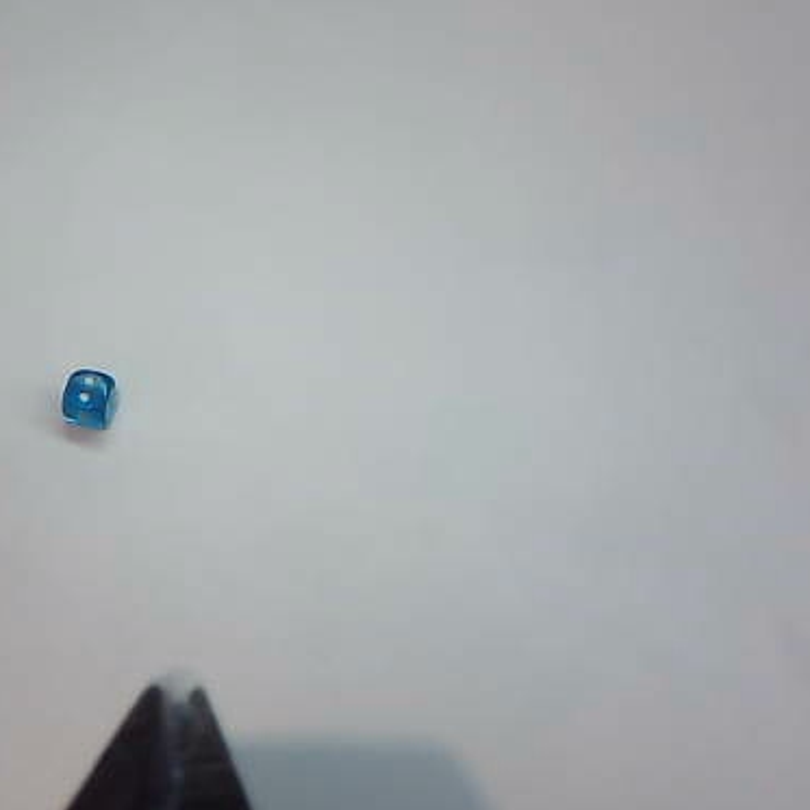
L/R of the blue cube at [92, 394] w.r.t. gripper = left
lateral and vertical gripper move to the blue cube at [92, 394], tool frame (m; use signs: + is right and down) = -0.038, 0.069
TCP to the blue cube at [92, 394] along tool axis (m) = 0.140
